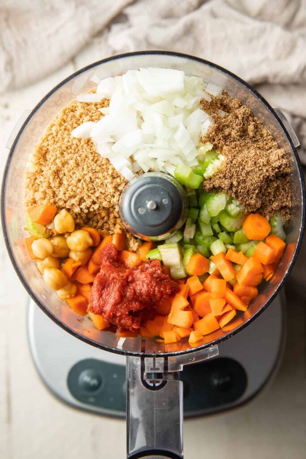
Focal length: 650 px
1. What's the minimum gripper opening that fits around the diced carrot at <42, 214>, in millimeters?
14
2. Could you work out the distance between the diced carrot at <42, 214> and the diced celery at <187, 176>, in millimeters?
107
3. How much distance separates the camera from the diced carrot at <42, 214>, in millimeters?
467
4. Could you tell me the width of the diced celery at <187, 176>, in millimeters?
12
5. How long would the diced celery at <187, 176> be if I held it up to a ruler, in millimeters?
21
